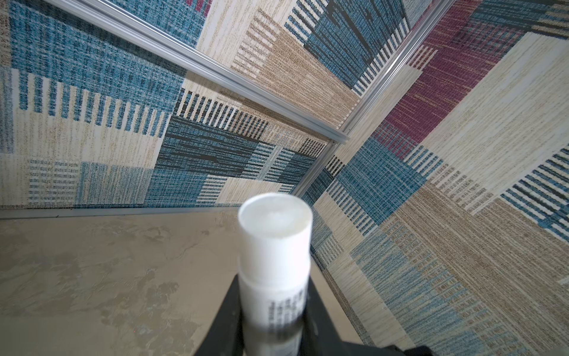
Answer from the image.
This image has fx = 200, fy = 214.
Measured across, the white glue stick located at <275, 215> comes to 2.3 centimeters.
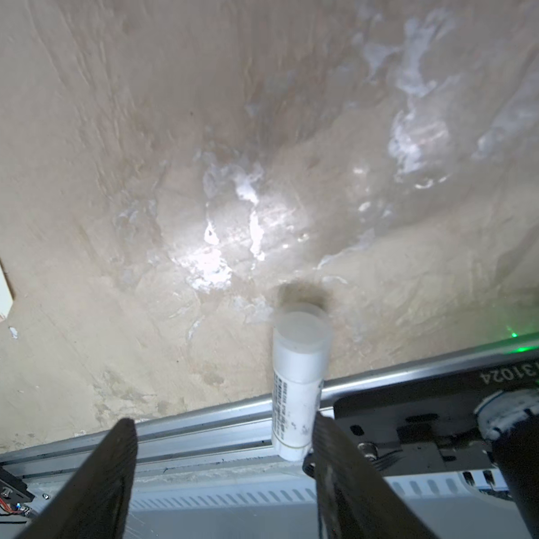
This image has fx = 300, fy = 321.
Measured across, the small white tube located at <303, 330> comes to 2.2 centimeters.
